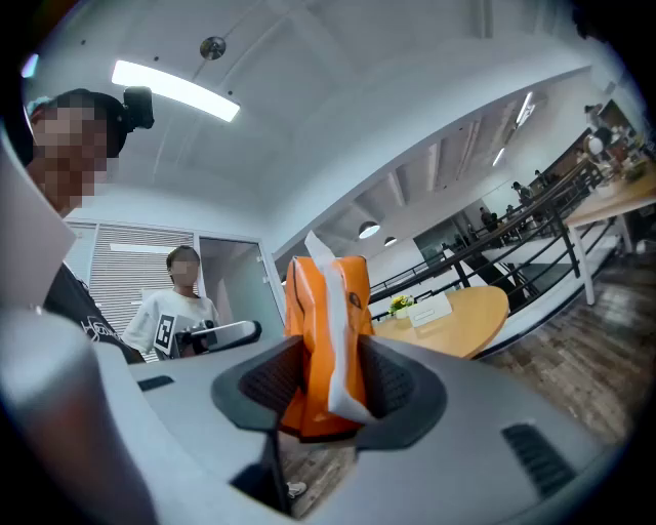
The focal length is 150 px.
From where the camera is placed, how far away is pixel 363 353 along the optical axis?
0.310 feet

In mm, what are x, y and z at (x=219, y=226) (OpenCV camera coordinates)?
(-1298, -402, 1599)

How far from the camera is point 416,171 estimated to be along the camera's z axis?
3.754 metres

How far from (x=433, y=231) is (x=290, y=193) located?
5109 millimetres

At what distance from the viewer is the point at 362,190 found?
4.917 feet

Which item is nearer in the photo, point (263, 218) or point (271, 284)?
point (271, 284)

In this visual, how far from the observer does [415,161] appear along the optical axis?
10.996 ft

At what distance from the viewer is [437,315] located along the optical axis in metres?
0.715

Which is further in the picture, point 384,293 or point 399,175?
point 399,175

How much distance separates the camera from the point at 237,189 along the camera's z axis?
2.010 metres

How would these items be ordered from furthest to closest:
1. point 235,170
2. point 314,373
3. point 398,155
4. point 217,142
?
point 235,170 → point 217,142 → point 398,155 → point 314,373

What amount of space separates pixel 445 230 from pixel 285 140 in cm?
548.5

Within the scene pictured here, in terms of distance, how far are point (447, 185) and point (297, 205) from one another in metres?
5.659

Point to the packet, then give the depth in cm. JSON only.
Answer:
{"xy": [328, 319], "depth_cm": 10.1}

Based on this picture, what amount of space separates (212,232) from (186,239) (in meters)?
0.331

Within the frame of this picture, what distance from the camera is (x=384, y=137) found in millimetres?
1262

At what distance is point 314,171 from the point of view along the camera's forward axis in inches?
69.30

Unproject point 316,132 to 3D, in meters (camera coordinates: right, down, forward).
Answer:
(-0.182, -1.769, 1.799)
